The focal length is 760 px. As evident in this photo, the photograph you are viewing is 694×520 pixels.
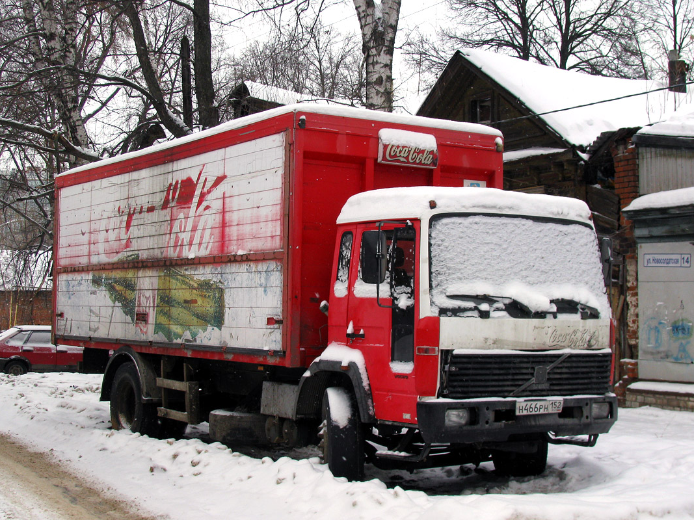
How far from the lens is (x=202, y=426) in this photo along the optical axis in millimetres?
10968

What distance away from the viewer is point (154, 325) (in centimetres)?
907

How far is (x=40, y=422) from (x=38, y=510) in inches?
189

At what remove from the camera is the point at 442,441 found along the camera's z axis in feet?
18.3

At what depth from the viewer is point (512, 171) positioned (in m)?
17.1

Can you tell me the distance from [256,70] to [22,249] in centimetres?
1112

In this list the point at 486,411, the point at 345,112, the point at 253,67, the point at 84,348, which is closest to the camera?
the point at 486,411

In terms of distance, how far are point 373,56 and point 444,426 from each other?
815cm

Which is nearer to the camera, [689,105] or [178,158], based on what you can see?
[178,158]

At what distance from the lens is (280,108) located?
7233mm

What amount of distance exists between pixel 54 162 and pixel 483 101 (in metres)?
14.9

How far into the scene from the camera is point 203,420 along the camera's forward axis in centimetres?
877

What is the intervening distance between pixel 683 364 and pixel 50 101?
48.9 ft

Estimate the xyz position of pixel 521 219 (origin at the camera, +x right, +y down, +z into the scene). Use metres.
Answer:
(1.44, -0.34, 6.25)

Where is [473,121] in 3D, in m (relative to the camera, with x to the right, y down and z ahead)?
(3.31, -3.61, 19.82)

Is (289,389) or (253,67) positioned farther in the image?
(253,67)

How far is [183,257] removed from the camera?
8.52m

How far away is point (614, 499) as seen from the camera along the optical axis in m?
5.57

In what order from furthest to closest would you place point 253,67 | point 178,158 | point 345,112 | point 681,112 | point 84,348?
1. point 253,67
2. point 681,112
3. point 84,348
4. point 178,158
5. point 345,112

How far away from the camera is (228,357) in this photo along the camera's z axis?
779 centimetres

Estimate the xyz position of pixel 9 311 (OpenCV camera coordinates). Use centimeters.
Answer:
(-1786, 274, 4022)

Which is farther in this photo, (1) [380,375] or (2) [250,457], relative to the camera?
(2) [250,457]

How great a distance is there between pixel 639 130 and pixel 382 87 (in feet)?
13.5
